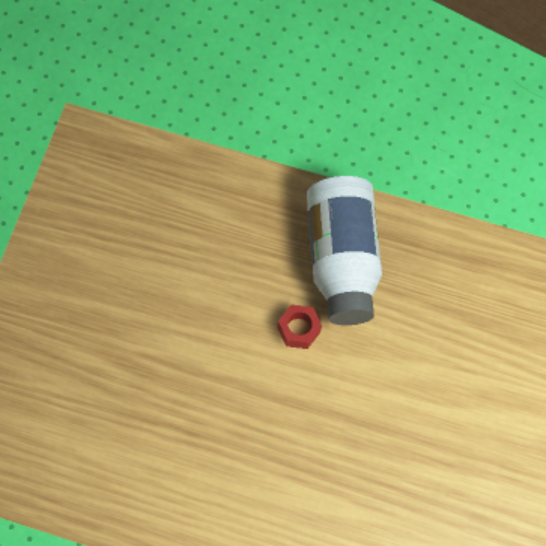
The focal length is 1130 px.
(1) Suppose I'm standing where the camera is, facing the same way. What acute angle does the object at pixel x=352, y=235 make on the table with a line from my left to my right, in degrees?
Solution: 86
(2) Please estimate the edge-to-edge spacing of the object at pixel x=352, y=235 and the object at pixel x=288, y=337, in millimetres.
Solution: 6
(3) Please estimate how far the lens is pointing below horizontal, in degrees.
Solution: 67
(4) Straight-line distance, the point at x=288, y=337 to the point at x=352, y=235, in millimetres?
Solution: 80
